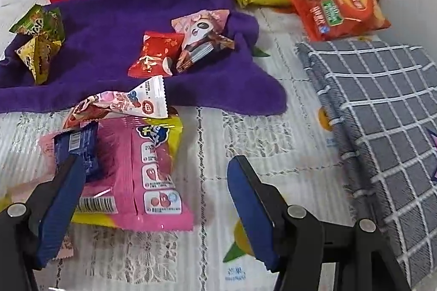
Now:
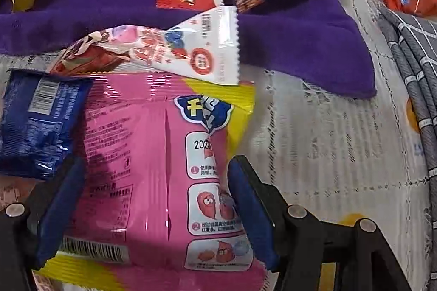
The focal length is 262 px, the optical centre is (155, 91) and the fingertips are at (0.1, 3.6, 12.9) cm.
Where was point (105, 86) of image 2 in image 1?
[98, 126]
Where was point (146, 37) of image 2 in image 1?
[118, 97]
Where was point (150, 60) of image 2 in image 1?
[121, 110]
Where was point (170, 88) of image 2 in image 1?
[134, 123]
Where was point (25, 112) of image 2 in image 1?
[67, 151]
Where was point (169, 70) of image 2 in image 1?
[132, 114]
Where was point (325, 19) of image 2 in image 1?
[240, 66]
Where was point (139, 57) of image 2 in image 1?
[115, 108]
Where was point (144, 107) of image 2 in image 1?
[120, 134]
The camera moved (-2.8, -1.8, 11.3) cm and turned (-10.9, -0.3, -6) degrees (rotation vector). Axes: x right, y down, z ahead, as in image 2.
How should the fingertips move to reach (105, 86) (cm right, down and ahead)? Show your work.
Match in image 1: (98, 126)
Lens distortion: too large to triangulate
Depth ≈ 13.6 cm
Right of the camera = (x - centre x) × depth / focal length = (105 - 155) × 13.6 / 262 = -2.6 cm
Down from the camera = (y - centre y) × depth / focal length = (86 - 91) × 13.6 / 262 = -0.3 cm
Offset = (right, down, depth) - fingertips = (-2.6, -0.3, 13.6) - (0.1, 3.6, 12.9) = (-2.7, -3.9, 0.7) cm
Would the fingertips close on that exact spot? no
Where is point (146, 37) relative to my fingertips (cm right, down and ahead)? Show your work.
Match in image 1: (118, 97)
Lens distortion: small
Corrected for the turn = (118, 97) rotated by (10.9, 0.3, 6) degrees = (121, 43)
Shift in x = 121 - 146 = -25 px
Pixels from centre = 121 - 155 = -34 px
Depth = (focal length × move right - pixels from centre × move ahead) / shift = (262 × (-2.8) - (-34) × 11.3) / (-25) = (-733.6 - (-384.2)) / (-25) = -349.4 / (-25) = 14.0 cm
Right of the camera = (x - centre x) × depth / focal length = (146 - 155) × 14.0 / 262 = -0.5 cm
Down from the camera = (y - centre y) × depth / focal length = (37 - 91) × 14.0 / 262 = -2.9 cm
Offset = (right, down, depth) - fingertips = (-0.5, -2.9, 14.0) - (0.1, 3.6, 12.9) = (-0.6, -6.5, 1.1) cm
Would the fingertips close on that exact spot? no
